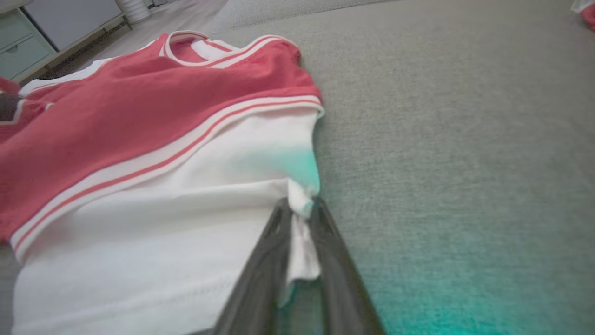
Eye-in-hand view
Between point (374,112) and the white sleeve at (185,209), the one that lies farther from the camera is point (374,112).
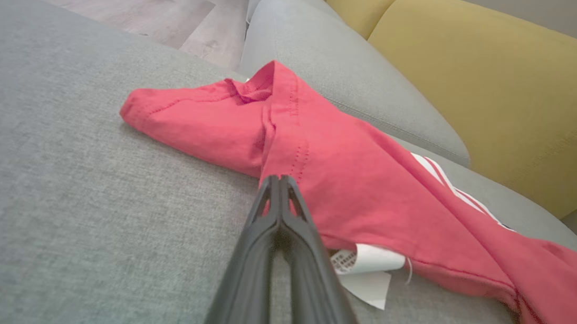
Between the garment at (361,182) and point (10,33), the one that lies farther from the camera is point (10,33).
